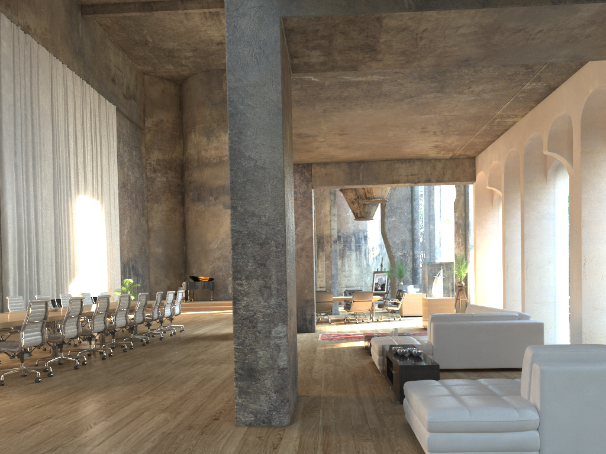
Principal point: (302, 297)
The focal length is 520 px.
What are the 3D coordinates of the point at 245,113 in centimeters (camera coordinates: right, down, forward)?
(-46, -147, 416)

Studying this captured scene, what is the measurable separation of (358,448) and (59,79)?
59.0 ft

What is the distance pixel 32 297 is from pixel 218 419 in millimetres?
13064

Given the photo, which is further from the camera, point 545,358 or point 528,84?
point 528,84

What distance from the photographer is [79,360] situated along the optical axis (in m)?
8.17

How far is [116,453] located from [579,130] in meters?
6.70

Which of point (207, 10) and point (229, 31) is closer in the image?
point (229, 31)

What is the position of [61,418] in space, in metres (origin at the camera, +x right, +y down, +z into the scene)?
(-2.14, 1.07, 4.61)

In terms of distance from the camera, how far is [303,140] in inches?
390

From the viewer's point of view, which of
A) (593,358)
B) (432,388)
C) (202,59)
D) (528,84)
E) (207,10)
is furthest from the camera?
(202,59)

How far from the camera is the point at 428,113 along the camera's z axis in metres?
8.44

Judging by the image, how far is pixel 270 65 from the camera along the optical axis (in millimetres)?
4133

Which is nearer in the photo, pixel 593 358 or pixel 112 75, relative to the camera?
pixel 593 358

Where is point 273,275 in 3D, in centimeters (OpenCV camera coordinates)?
(-24, -17, 418)

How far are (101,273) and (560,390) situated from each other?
19319 mm

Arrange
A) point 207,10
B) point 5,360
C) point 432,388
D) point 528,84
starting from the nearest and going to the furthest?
1. point 432,388
2. point 528,84
3. point 5,360
4. point 207,10

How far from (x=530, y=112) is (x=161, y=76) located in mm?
22030

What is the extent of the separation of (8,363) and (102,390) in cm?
326

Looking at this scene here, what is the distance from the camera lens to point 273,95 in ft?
13.6

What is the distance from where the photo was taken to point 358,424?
13.8 ft

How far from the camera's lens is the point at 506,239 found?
977cm

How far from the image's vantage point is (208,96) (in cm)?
2535

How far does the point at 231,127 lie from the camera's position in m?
4.16
